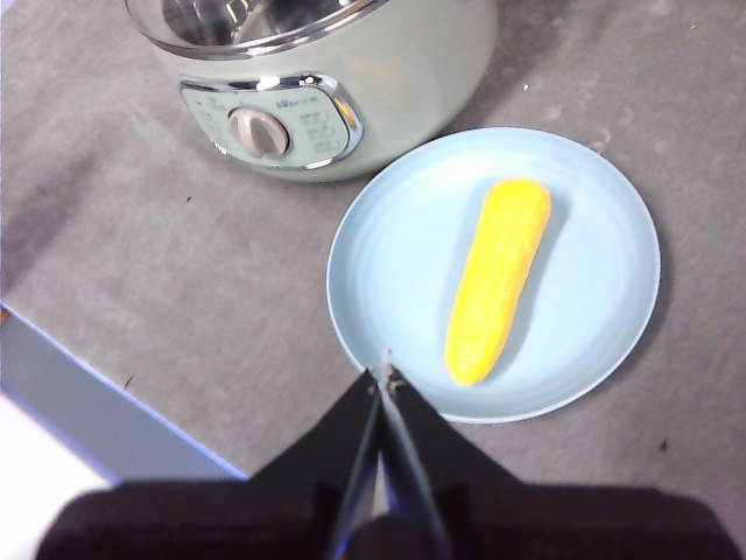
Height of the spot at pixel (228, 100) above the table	108 mm
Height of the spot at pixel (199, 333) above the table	0 mm
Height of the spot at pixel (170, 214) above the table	0 mm
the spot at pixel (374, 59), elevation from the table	105 mm
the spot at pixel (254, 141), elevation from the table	84 mm
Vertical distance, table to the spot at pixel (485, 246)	39 mm
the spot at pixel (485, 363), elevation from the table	26 mm
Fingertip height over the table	186 mm
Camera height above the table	312 mm
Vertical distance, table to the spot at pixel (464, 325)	36 mm
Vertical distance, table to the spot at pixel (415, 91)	69 mm
